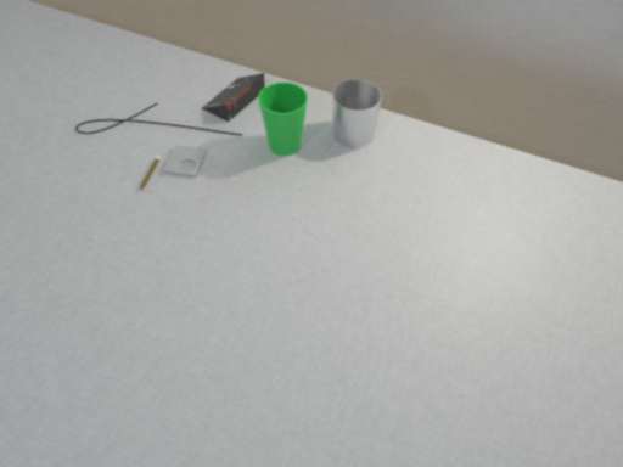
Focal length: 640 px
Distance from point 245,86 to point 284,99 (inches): 4.5 inches
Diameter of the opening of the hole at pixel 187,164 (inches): 1.1 inches
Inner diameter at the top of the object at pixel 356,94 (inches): 3.2 inches
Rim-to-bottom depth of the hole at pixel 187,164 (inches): 0.2 inches
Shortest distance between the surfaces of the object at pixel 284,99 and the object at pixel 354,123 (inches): 1.8 inches
